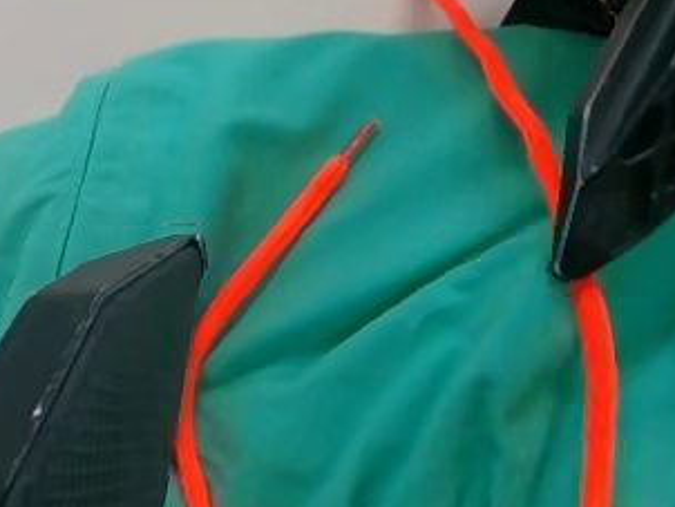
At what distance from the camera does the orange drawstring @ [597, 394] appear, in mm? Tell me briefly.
I'd say 160 millimeters.
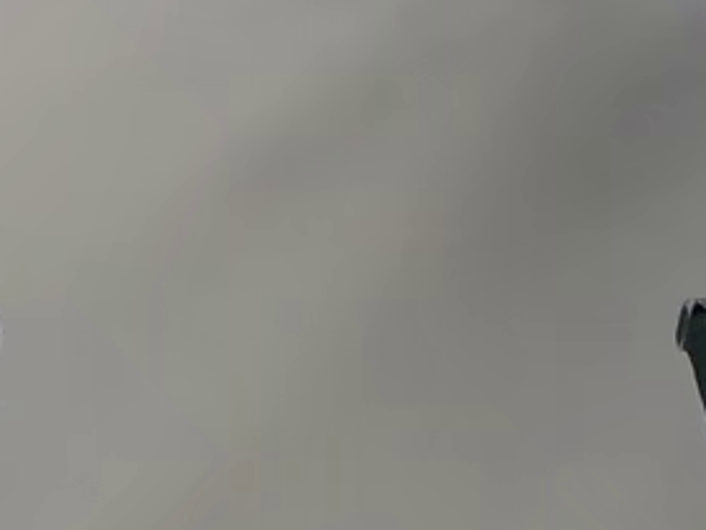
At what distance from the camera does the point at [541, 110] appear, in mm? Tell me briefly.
I'd say 339 millimeters.
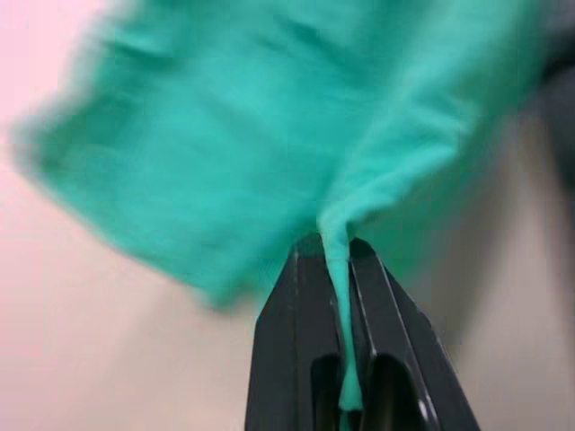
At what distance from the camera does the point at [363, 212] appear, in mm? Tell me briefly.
I'd say 81 millimeters.
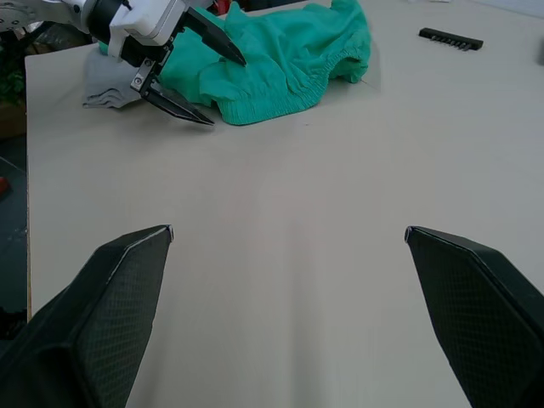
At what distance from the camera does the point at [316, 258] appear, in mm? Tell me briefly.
I'd say 223 millimeters.
